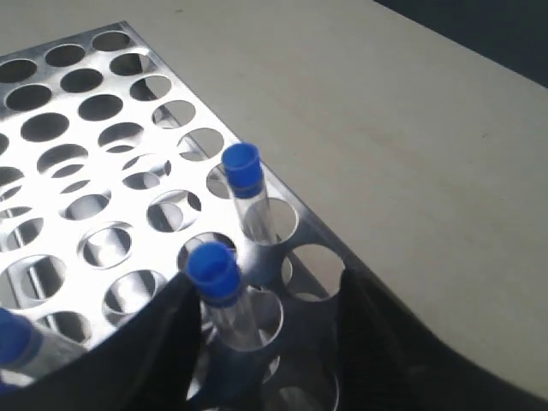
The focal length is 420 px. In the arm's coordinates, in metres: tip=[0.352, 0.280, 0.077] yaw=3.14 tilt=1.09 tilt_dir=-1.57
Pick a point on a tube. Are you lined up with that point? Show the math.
Tube: pixel (214, 272)
Where the gripper would land if lowered straight down: (270, 320)
Offset right in the picture: about -0.014 m
Offset up in the picture: about -0.002 m
Picture right, in the arm's axes = (cos(yaw), sin(yaw)) = (cos(3.14), sin(3.14)) = (-1.000, 0.002)
Picture up, in the arm's axes = (-sin(yaw), cos(yaw)) = (-0.002, -1.000)
Move = offset right * picture right + offset up * picture up = -0.014 * (-1.000, 0.002) + (-0.002) * (-0.002, -1.000) = (0.014, 0.002) m
New position = tip + move = (0.352, 0.280) + (0.014, 0.002) = (0.366, 0.282) m
Length of the move = sqrt(0.014^2 + 0.002^2) = 0.014 m
Lined up (within 0.02 m)? 0.014 < 0.02, so yes
